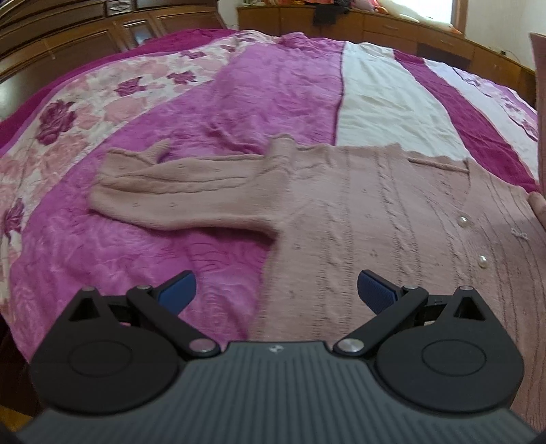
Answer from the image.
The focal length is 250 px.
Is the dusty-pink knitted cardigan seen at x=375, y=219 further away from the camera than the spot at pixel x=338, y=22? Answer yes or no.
no
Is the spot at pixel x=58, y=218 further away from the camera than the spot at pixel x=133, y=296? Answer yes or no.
yes
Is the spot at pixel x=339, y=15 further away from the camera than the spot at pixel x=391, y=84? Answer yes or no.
yes
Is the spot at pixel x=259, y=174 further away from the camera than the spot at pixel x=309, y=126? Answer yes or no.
no
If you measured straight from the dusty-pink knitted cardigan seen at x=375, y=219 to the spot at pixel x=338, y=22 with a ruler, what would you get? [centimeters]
232.8cm
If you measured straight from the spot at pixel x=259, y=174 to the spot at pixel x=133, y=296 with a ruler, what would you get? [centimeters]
22.3cm
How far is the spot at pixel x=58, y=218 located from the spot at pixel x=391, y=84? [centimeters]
85.3cm
